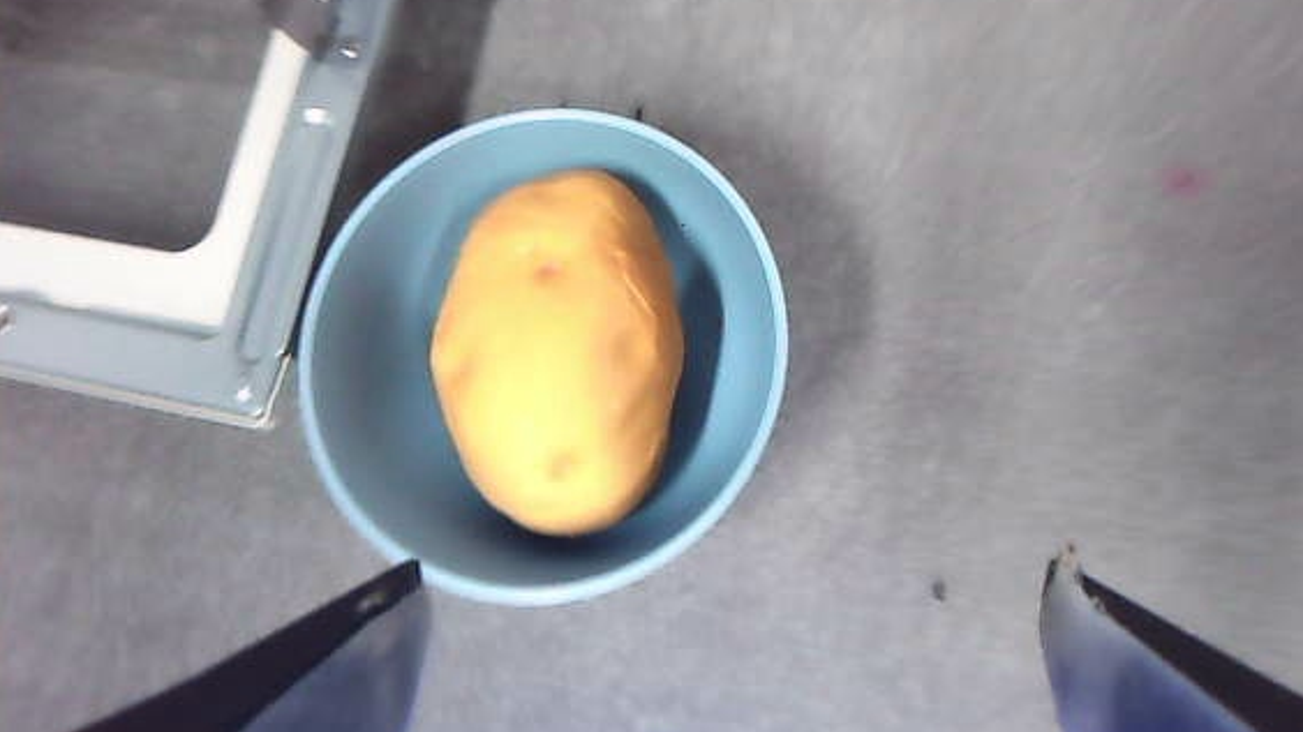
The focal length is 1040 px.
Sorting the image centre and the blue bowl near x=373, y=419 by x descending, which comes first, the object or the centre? the centre
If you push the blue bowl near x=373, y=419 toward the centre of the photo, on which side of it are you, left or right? left
